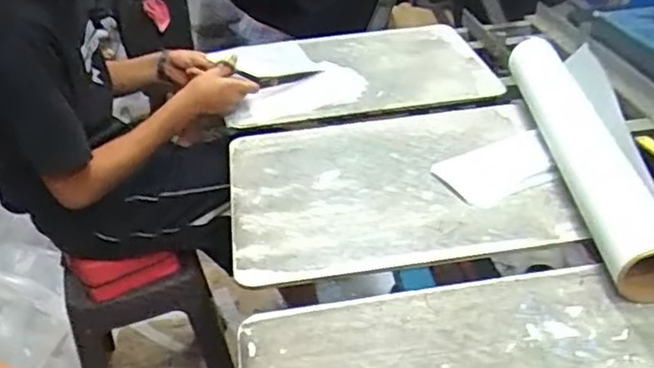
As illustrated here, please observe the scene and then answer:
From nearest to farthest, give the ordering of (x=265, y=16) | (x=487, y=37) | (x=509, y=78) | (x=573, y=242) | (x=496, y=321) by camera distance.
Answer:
(x=496, y=321) → (x=573, y=242) → (x=509, y=78) → (x=487, y=37) → (x=265, y=16)

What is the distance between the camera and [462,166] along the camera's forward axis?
102.4cm

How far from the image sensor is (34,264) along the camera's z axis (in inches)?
72.73

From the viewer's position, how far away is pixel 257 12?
2.007m

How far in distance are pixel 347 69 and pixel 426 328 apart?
2.489ft

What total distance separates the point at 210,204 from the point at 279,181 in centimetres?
29.8

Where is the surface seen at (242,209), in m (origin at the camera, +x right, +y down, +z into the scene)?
(-0.129, 0.039, 0.980)

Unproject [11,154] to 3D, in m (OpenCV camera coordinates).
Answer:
(-0.549, -0.052, 1.108)

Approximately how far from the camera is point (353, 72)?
1.367m

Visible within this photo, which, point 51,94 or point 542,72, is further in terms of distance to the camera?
point 542,72

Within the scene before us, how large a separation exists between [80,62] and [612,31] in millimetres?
1120

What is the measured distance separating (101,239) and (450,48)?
837 millimetres

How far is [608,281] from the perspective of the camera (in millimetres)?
783

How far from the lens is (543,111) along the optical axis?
128.3cm

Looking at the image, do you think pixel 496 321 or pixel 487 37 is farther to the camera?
pixel 487 37

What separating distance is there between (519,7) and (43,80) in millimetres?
1906

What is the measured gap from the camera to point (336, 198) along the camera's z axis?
0.990 metres

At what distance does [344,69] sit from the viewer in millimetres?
1396

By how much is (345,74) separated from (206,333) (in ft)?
2.167

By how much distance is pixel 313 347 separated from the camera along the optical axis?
0.738 m

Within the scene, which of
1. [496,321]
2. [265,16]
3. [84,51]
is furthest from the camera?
[265,16]

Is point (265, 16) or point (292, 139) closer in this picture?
point (292, 139)

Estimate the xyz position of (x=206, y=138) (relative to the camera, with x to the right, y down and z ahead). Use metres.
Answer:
(-0.236, -0.090, 1.251)
